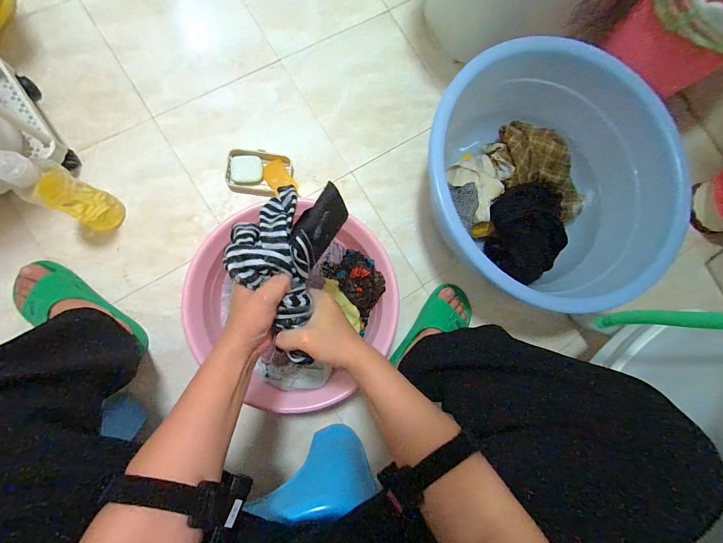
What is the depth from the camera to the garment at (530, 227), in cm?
72.5
